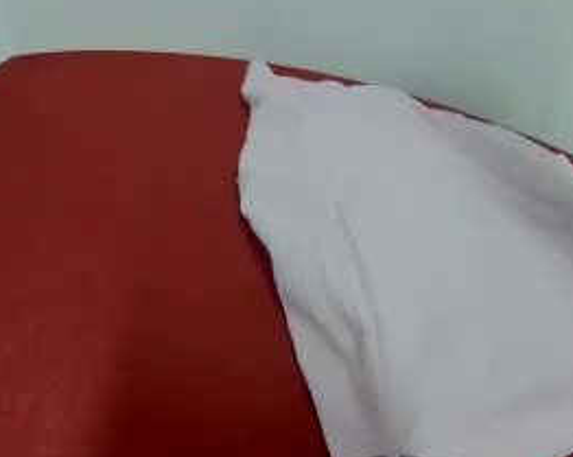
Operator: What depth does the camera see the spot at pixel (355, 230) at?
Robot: 18.7 cm
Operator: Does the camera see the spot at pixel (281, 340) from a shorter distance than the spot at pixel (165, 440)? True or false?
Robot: false
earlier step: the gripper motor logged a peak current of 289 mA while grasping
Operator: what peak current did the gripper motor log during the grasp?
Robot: 289 mA
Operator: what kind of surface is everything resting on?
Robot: a plain red surface
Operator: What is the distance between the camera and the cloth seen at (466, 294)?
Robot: 16.0 cm
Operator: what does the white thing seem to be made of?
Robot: soft fabric
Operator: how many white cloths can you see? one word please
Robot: one
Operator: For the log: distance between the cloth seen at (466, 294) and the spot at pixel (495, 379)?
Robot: 5.2 cm
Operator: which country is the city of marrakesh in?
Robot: marrakesh is in morocco.
